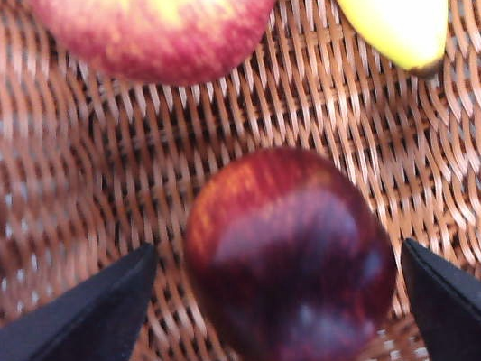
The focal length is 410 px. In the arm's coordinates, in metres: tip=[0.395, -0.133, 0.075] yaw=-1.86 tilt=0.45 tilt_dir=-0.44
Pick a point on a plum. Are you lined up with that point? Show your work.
Plum: pixel (286, 252)
Going straight down, the gripper lands at: (283, 252)
Gap right in the image ≈ -0.001 m
Gap up in the image ≈ 0.004 m
Image right, in the arm's axes = (cos(yaw), sin(yaw)) = (cos(-1.86), sin(-1.86)) = (-0.285, -0.958)
Image up, in the arm's axes = (-sin(yaw), cos(yaw)) = (0.958, -0.285)
Move = gap right * image right + gap up * image up = -0.001 * (-0.285, -0.958) + 0.004 * (0.958, -0.285) = (0.004, 0.000) m
Goal = tip + move = (0.395, -0.133) + (0.004, 0.000) = (0.399, -0.133) m
Distance to move = sqrt(0.004^2 + 0.000^2) = 0.004 m
Lined up (within 0.02 m)? 0.004 < 0.02, so yes
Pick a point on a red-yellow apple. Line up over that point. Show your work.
Red-yellow apple: pixel (147, 0)
Going straight down, the gripper lands at: (283, 252)
Gap right in the image ≈ -0.033 m
Gap up in the image ≈ 0.062 m
Image right, in the arm's axes = (cos(yaw), sin(yaw)) = (cos(-1.86), sin(-1.86)) = (-0.285, -0.958)
Image up, in the arm's axes = (-sin(yaw), cos(yaw)) = (0.958, -0.285)
Move = gap right * image right + gap up * image up = -0.033 * (-0.285, -0.958) + 0.062 * (0.958, -0.285) = (0.069, 0.014) m
Goal = tip + move = (0.395, -0.133) + (0.069, 0.014) = (0.464, -0.119) m
Distance to move = sqrt(0.069^2 + 0.014^2) = 0.070 m
Already lined up (within 0.02 m)? 0.070 >= 0.02, so no
